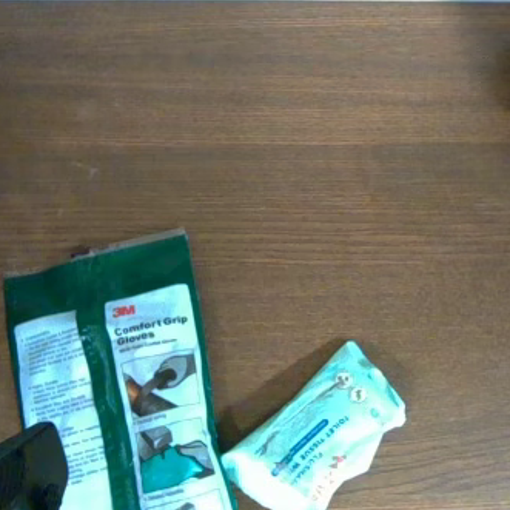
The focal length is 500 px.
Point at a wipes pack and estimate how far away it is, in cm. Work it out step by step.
Position in the image: (310, 449)
Edge pixels: (259, 503), (388, 383)
Span in the image = √((388 - 259)² + (503 - 383)²) = 176 px
Real span ≈ 11.5 cm
Distance = focal length · real span / span in the image = 500 · 11.5 / 176 = 32.7 cm
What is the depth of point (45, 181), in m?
0.393
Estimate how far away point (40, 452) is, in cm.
8.7
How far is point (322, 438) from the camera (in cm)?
32.2
